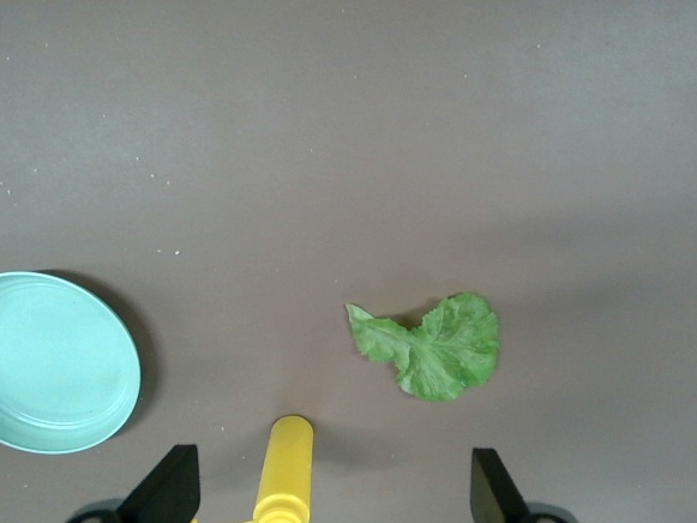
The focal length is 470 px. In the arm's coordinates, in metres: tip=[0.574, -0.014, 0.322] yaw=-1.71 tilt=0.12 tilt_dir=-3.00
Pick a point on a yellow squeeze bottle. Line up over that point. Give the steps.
Yellow squeeze bottle: at (283, 504)
Where the gripper would land: (345, 276)
Gap right in the picture ≈ -0.055 m
Gap up in the picture ≈ -0.168 m
Picture right, in the arm's axes = (cos(yaw), sin(yaw)) = (cos(-1.71), sin(-1.71)) = (-0.139, -0.990)
Picture up, in the arm's axes = (-sin(yaw), cos(yaw)) = (0.990, -0.139)
Move = gap right · picture right + gap up · picture up = -0.055 · (-0.139, -0.990) + (-0.168) · (0.990, -0.139) = (-0.159, 0.078) m
Target = tip + move = (0.574, -0.014) + (-0.159, 0.078) = (0.415, 0.064) m
Length of the move = √((-0.159)² + 0.078²) = 0.177 m
Lined up already (within 0.02 m)? 0.177 ≥ 0.02, so no
